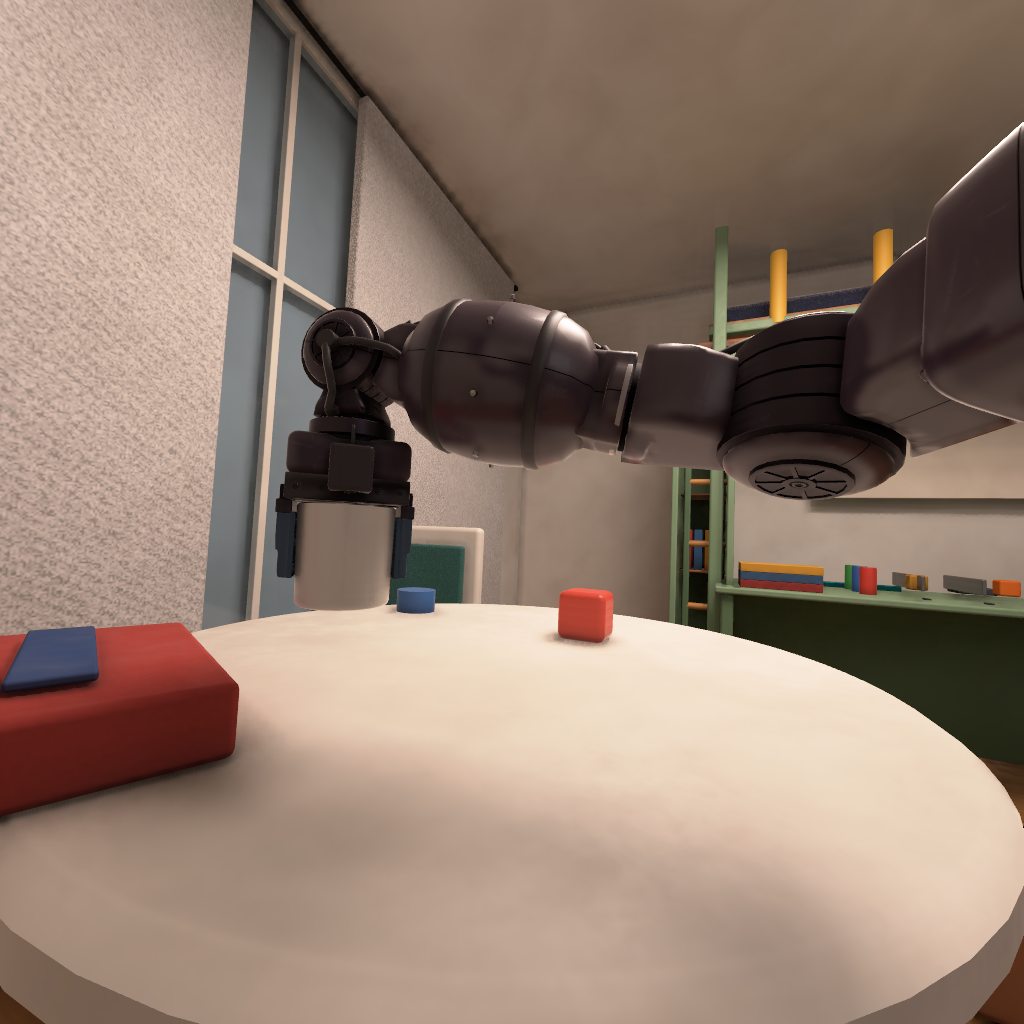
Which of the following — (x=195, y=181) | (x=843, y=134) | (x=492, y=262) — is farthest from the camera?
(x=492, y=262)

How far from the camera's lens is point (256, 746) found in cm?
38.3

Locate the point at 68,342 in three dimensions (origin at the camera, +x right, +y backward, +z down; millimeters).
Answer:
(-959, -984, -367)

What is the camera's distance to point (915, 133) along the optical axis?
190.3 centimetres

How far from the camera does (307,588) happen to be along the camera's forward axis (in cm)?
34.6

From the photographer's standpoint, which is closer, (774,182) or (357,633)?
(357,633)

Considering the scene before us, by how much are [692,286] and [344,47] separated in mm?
2341

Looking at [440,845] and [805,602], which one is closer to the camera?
[440,845]

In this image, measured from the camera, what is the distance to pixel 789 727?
0.476m

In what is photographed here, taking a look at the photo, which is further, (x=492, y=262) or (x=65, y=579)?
(x=492, y=262)

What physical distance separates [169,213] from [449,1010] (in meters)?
1.611

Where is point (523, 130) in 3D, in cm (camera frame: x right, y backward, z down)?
(5.0, -197.1, -165.3)

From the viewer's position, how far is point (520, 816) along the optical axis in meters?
0.303

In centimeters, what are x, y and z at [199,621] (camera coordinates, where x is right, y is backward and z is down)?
(-85.5, -124.5, 30.0)

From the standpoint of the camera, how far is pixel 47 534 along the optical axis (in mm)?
959

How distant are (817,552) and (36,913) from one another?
326.2 cm

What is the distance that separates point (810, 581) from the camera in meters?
1.854

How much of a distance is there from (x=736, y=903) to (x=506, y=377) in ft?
1.068

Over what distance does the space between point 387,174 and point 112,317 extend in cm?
134.9

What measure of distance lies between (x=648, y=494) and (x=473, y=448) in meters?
2.993

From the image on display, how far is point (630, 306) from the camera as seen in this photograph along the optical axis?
3.314 m

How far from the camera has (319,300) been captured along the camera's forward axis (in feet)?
5.482

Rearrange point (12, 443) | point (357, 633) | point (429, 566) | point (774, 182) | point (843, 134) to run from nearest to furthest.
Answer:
point (357, 633)
point (12, 443)
point (429, 566)
point (843, 134)
point (774, 182)
